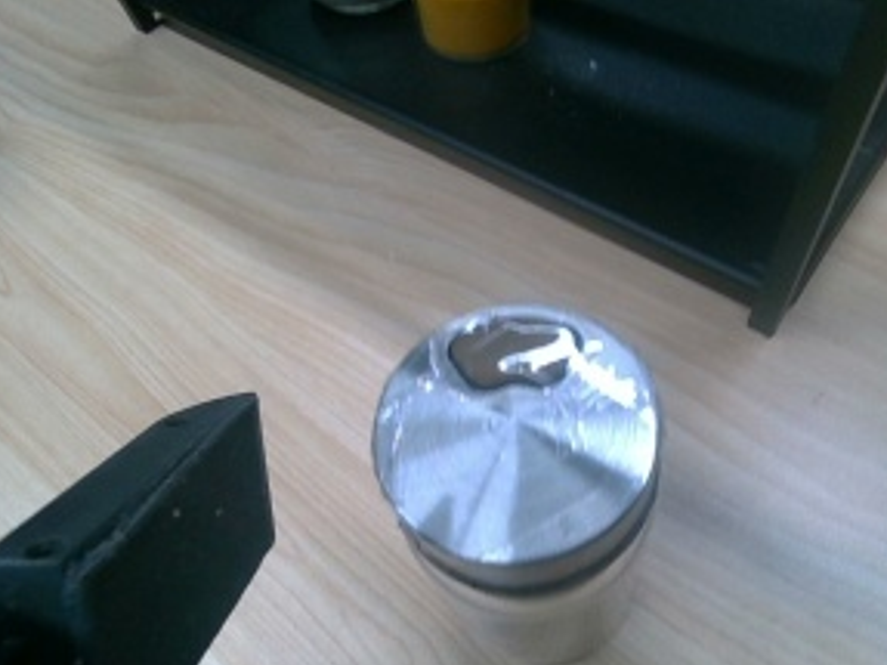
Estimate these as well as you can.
**Question:** I'm curious how wide the shiny metal lid is. Give it in cm.
**Answer:** I'd put it at 5.2 cm.

